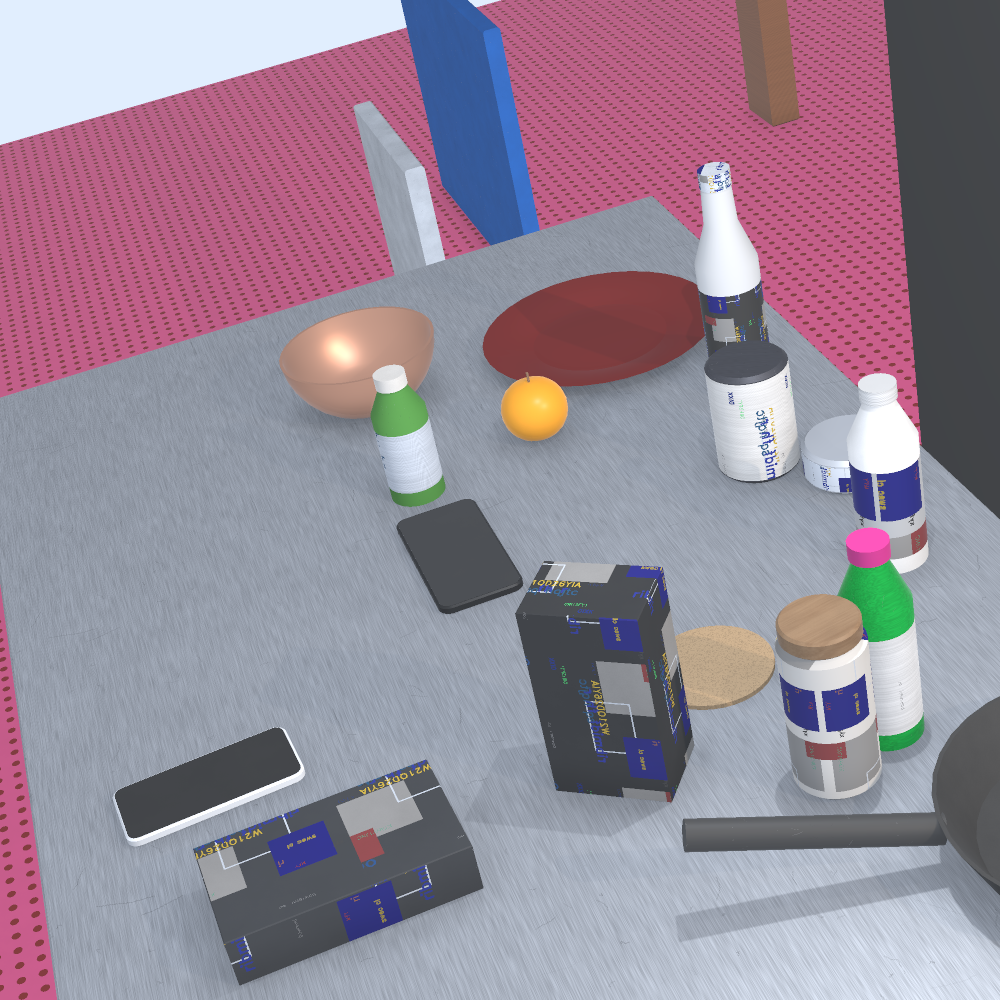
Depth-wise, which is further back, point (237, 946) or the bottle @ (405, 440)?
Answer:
The bottle @ (405, 440).
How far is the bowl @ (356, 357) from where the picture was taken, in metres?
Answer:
2.01 meters.
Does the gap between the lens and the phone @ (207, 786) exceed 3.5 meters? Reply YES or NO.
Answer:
NO.
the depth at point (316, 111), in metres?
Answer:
5.52 meters.
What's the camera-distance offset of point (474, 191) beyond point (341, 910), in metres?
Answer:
3.18 meters.
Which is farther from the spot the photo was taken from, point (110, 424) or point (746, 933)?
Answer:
Point (110, 424).
